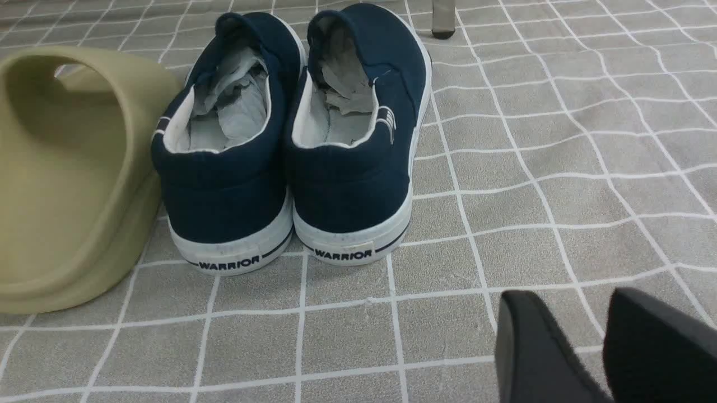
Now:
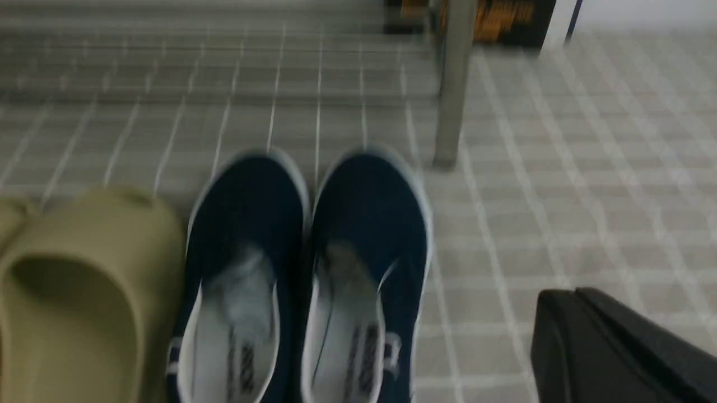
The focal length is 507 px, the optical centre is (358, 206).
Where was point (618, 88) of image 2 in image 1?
out of view
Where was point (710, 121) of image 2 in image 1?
out of view
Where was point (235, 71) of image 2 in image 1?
out of view
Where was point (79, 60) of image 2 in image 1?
out of view
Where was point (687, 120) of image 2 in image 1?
out of view
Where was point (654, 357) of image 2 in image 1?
on the gripper
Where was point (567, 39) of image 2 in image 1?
out of view
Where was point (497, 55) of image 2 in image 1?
out of view
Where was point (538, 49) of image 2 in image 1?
out of view
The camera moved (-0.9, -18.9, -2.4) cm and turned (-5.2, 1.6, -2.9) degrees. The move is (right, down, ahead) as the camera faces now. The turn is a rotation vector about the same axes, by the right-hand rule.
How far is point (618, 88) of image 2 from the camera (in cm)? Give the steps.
Same point in image 1: out of view, so can't triangulate
Depth by eye ≈ 59.5 cm
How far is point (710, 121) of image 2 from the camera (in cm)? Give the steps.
Same point in image 1: out of view, so can't triangulate
Depth by eye ≈ 54.9 cm
